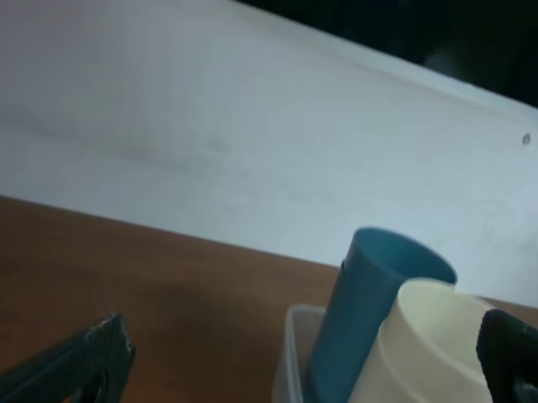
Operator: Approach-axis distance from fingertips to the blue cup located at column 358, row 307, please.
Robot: 14.6cm along the approach axis.
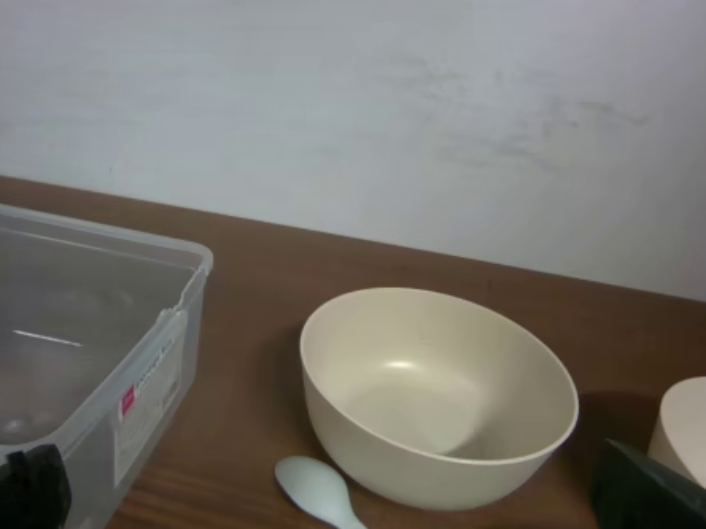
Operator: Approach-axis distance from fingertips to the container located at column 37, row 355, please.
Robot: 24.0cm along the approach axis.
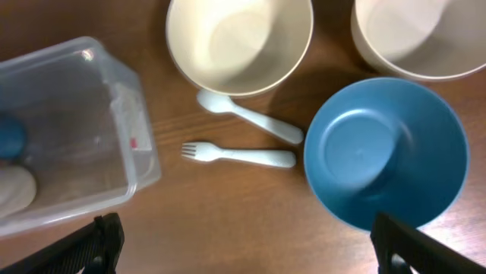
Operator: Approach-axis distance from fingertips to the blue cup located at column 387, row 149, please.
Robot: 21.3cm along the approach axis.
